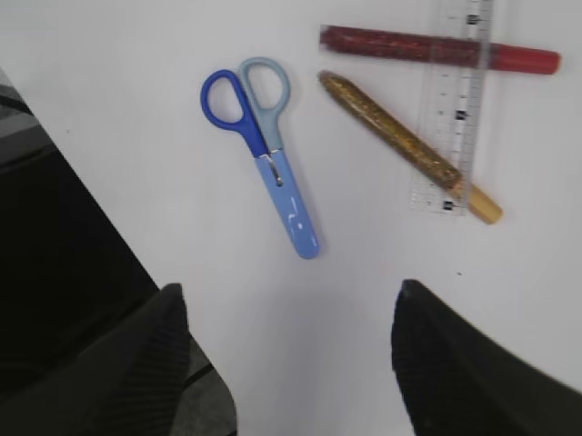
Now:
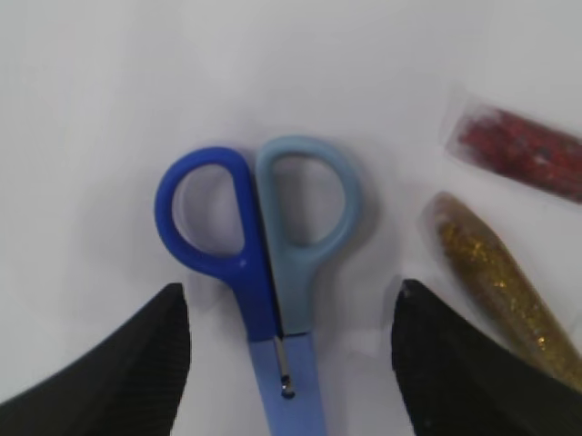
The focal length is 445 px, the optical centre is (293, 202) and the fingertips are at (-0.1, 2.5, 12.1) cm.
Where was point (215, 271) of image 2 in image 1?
[233, 128]
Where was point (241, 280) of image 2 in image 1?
[244, 130]
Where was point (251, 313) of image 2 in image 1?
[252, 142]
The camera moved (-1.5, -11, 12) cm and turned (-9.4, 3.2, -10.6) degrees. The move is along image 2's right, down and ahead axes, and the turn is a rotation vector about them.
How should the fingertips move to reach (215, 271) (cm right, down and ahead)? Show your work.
Match in image 1: (233, 128)
Lens distortion: small
Corrected for the turn = (233, 128) rotated by (9.4, -3.2, 10.6) degrees = (227, 37)
Disparity in y = 37 - 271 = -234 px
Pixels from centre = 37 - 202 = -165 px
Depth = (focal length * move down - pixels from centre * move ahead) / disparity = (445 * (-11) - (-165) * 12) / (-234) = (-4895 - (-1980)) / (-234) = -2915 / (-234) = 12.5 cm
Right of the camera = (x - centre x) * depth / focal length = (215 - 293) * 12.5 / 445 = -2.2 cm
Down from the camera = (y - centre y) * depth / focal length = (271 - 202) * 12.5 / 445 = 1.9 cm
From the fingertips = (right, down, depth) - fingertips = (-2.2, 1.9, 12.5) - (-0.1, 2.5, 12.1) = (-2.1, -0.6, 0.4) cm
Between the fingers? maybe
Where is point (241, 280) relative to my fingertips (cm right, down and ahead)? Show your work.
Match in image 1: (244, 130)
Lens distortion: small
Corrected for the turn = (244, 130) rotated by (9.4, -3.2, 10.6) degrees = (238, 41)
Disparity in y = 41 - 280 = -239 px
Pixels from centre = 41 - 202 = -161 px
Depth = (focal length * move down - pixels from centre * move ahead) / disparity = (445 * (-11) - (-161) * 12) / (-239) = (-4895 - (-1932)) / (-239) = -2963 / (-239) = 12.4 cm
Right of the camera = (x - centre x) * depth / focal length = (241 - 293) * 12.4 / 445 = -1.4 cm
Down from the camera = (y - centre y) * depth / focal length = (280 - 202) * 12.4 / 445 = 2.2 cm
From the fingertips = (right, down, depth) - fingertips = (-1.4, 2.2, 12.4) - (-0.1, 2.5, 12.1) = (-1.3, -0.3, 0.3) cm
Between the fingers? yes
